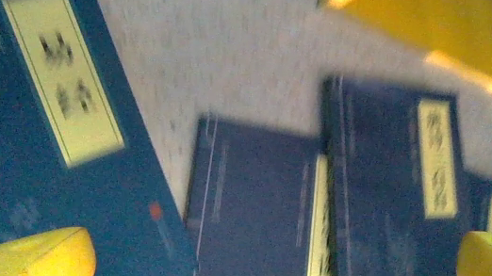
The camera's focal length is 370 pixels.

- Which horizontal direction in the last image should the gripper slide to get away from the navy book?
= right
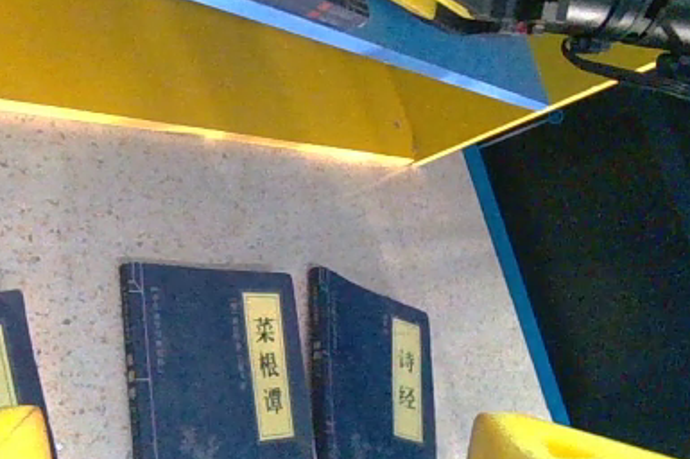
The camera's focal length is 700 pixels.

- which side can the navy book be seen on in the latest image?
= left
